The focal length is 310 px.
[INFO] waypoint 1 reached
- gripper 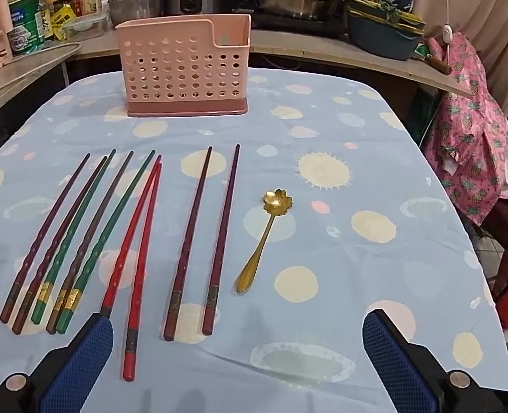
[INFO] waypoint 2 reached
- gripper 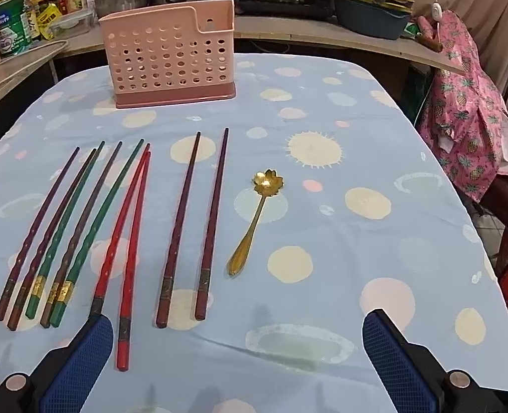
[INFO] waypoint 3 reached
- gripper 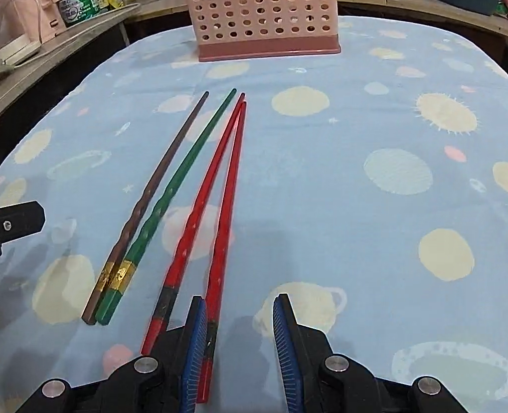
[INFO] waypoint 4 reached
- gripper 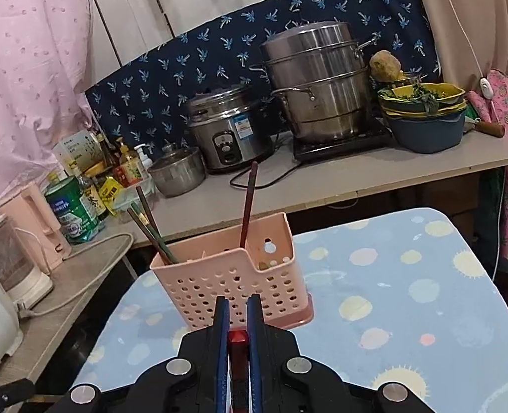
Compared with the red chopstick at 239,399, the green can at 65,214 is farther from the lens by 749 mm.
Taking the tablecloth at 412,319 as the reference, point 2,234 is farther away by 338 mm.
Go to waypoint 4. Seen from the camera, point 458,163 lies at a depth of 590 mm.
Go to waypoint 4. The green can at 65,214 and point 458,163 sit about 1097 mm from each other.
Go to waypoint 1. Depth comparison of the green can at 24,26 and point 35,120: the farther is the green can at 24,26.
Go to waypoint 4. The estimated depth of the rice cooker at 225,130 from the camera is 922 mm.
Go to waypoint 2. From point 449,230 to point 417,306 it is 102 mm.
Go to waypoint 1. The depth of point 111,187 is 311 mm.
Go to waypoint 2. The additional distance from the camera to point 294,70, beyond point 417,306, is 322 mm.
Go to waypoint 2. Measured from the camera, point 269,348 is 190 mm away.
